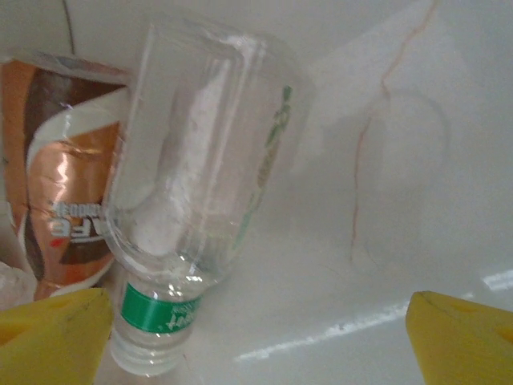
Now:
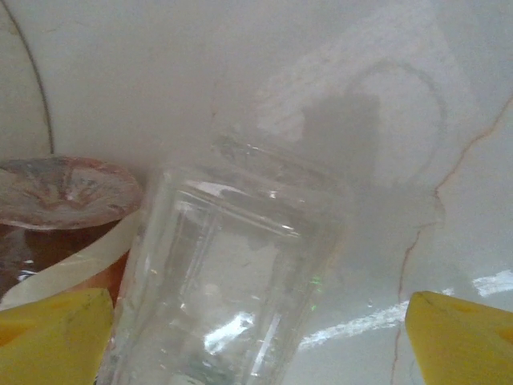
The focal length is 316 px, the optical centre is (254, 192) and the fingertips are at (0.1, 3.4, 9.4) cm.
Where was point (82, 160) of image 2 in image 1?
[93, 63]
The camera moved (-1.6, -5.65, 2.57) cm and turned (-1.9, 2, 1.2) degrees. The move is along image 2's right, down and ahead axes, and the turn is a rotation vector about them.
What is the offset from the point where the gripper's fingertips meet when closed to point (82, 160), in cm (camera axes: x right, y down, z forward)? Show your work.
In image 1: (93, 63)
Lens distortion: small
With the camera's turn undone = (93, 63) rotated by (1.9, -2, -1.2) degrees = (74, 52)
Parallax in y = 52 - 160 = -108 px
Pixels from centre = 52 - 192 = -140 px
Depth = (focal length * move down - pixels from centre * move ahead) / parallax = (316 * (-5.65) - (-140) * 2.57) / (-108) = (-1785.4 - (-359.8)) / (-108) = -1425.6 / (-108) = 13.2 cm
Right of the camera = (x - centre x) * depth / focal length = (82 - 254) * 13.2 / 316 = -7.2 cm
Down from the camera = (y - centre y) * depth / focal length = (160 - 192) * 13.2 / 316 = -1.3 cm
Offset = (right, down, depth) - fingertips = (-7.2, -1.3, 13.2) - (0.1, 3.4, 9.4) = (-7.3, -4.7, 3.8) cm
Is that point where the fingertips would close? no
